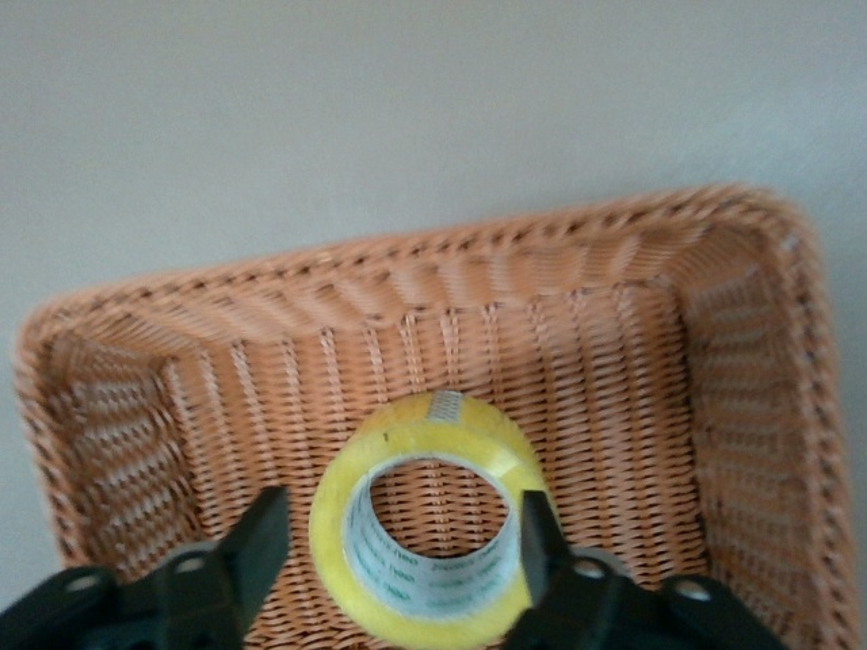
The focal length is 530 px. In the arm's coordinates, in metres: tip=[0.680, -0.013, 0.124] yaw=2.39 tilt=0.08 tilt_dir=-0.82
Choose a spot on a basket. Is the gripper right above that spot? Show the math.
Basket: pixel (648, 332)
Where the gripper would land: (436, 430)
Gap right in the picture ≈ 0.108 m
Gap up in the picture ≈ 0.052 m
Picture right, in the arm's axes = (cos(yaw), sin(yaw)) = (cos(2.39), sin(2.39)) = (-0.731, 0.683)
Picture up, in the arm's axes = (-sin(yaw), cos(yaw)) = (-0.683, -0.731)
Move = gap right × picture right + gap up × picture up = 0.108 × (-0.731, 0.683) + 0.052 × (-0.683, -0.731) = (-0.114, 0.036) m
Target = tip + move = (0.680, -0.013) + (-0.114, 0.036) = (0.566, 0.023) m
Distance to move = √((-0.114)² + 0.036²) = 0.120 m
Lined up (within 0.02 m)? 0.120 ≥ 0.02, so no
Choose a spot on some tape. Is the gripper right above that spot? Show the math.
Tape: pixel (411, 599)
Where the gripper would land: (436, 430)
Gap right in the picture ≈ -0.009 m
Gap up in the picture ≈ -0.069 m
Picture right, in the arm's axes = (cos(yaw), sin(yaw)) = (cos(2.39), sin(2.39)) = (-0.731, 0.683)
Picture up, in the arm's axes = (-sin(yaw), cos(yaw)) = (-0.683, -0.731)
Move = gap right × picture right + gap up × picture up = -0.009 × (-0.731, 0.683) + (-0.069) × (-0.683, -0.731) = (0.054, 0.044) m
Target = tip + move = (0.680, -0.013) + (0.054, 0.044) = (0.734, 0.031) m
Distance to move = √(0.054² + 0.044²) = 0.070 m
Lined up (within 0.02 m)? 0.070 ≥ 0.02, so no
